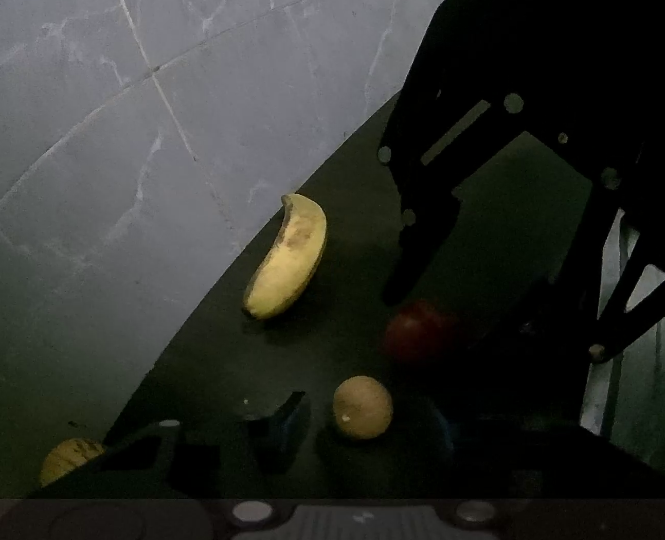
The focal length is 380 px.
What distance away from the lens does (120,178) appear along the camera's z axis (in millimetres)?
183

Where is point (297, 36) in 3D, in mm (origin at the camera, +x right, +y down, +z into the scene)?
(-31, -188, 265)

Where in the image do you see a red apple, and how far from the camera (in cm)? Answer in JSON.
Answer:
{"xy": [420, 335], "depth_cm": 15.3}

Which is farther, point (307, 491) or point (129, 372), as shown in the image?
point (129, 372)

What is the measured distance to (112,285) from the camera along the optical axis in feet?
0.630

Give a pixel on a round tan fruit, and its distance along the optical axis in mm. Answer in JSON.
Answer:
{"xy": [361, 406], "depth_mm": 142}

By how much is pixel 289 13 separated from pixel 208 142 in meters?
0.129

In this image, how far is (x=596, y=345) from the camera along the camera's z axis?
10.0 cm

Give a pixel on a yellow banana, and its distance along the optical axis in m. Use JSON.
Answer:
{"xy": [288, 257], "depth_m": 0.210}

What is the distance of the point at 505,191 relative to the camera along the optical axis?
9.56 inches

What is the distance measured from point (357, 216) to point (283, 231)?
62 millimetres

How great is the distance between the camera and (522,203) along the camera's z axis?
0.231 meters

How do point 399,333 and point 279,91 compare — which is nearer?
point 399,333

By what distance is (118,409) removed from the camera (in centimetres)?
20.3

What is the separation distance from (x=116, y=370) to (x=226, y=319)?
0.256 feet

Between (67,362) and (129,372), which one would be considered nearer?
(67,362)

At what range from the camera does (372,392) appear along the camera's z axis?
0.146 metres

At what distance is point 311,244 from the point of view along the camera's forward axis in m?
0.220

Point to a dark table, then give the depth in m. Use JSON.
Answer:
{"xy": [515, 198], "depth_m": 0.236}

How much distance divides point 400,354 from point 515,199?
149 millimetres

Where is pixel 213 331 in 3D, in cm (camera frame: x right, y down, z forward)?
(-7.4, 3.7, 22.7)
